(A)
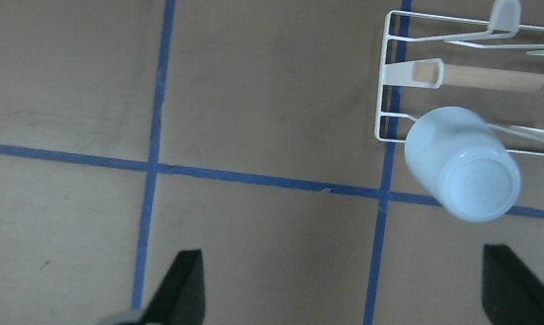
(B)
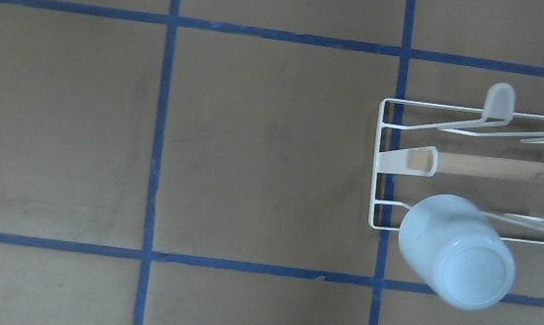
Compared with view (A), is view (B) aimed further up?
yes
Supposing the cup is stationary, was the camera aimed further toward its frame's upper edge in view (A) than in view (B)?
no
